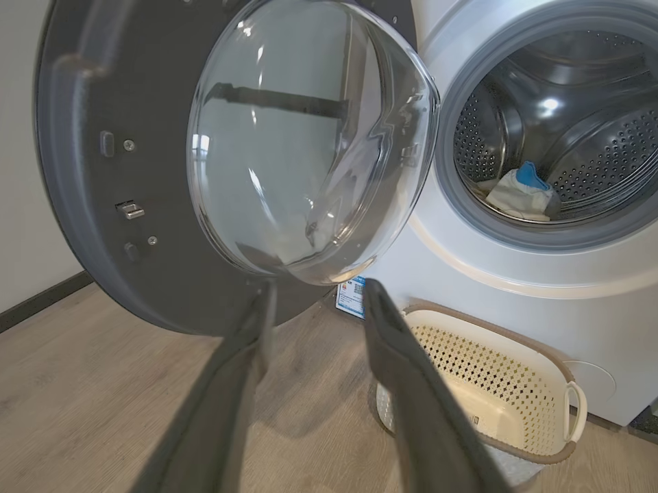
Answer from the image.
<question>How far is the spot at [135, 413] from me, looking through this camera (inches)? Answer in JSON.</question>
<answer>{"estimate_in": 25.2}</answer>
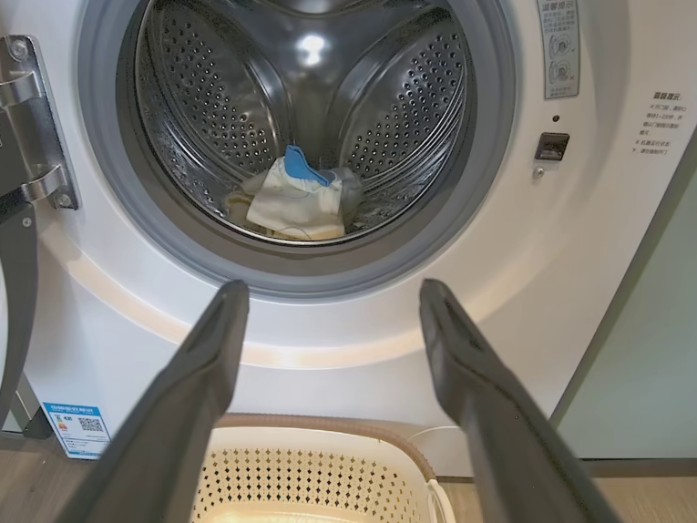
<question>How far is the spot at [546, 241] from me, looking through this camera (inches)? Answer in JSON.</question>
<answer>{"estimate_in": 15.0}</answer>
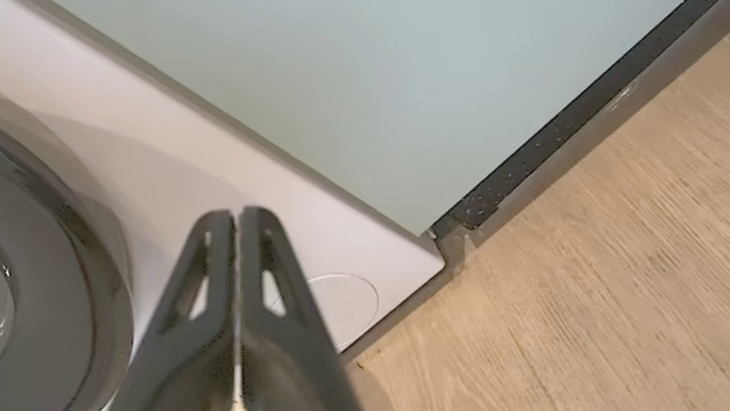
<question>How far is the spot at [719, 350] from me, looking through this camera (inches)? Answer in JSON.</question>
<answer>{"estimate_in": 19.9}</answer>
